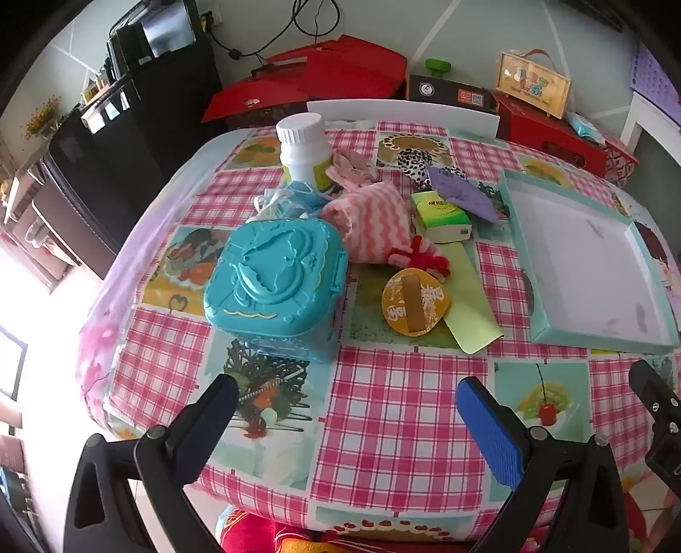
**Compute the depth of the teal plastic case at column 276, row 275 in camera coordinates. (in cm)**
13.3

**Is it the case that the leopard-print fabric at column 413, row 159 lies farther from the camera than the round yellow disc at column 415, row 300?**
yes

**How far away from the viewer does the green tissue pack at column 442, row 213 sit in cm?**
22.4

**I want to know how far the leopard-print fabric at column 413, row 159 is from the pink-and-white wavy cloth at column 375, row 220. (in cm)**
13.3

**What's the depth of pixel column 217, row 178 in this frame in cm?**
34.0

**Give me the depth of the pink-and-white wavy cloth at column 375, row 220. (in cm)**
20.9

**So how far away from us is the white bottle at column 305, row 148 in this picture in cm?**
22.7

